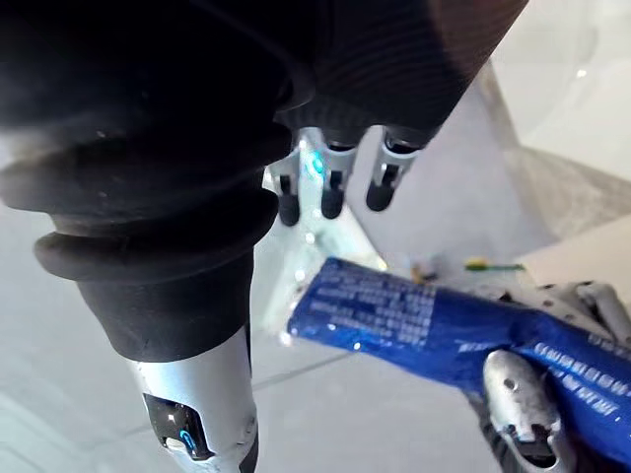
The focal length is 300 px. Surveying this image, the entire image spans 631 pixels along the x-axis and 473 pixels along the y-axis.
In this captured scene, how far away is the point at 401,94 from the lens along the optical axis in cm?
7.8

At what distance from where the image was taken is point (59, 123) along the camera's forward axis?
0.043m

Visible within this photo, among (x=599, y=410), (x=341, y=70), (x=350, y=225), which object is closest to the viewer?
(x=341, y=70)

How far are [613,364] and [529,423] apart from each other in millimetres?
46

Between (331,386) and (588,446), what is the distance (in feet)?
2.614

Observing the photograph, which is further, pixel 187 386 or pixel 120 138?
pixel 187 386

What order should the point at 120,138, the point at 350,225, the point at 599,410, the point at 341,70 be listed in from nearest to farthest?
the point at 120,138, the point at 341,70, the point at 599,410, the point at 350,225

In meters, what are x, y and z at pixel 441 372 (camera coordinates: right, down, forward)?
(0.073, 0.067, 0.160)

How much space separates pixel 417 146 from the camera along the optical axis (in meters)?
0.122

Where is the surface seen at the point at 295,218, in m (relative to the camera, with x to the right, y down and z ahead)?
(-0.008, -0.021, 0.203)

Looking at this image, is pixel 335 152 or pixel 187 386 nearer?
pixel 187 386

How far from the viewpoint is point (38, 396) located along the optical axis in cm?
95.8

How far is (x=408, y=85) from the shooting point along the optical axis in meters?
0.075

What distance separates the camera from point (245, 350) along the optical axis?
99 mm

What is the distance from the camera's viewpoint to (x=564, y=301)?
18.8 cm

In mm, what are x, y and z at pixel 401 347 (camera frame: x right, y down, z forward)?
(51, 53, 160)

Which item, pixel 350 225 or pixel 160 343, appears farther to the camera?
pixel 350 225

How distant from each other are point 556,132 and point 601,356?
0.398 metres

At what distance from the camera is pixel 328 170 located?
0.172 metres

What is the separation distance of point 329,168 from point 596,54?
400mm

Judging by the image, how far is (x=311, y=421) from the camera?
3.076 ft

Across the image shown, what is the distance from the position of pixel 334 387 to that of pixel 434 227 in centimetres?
53.7

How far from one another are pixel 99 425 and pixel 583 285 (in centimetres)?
129.8
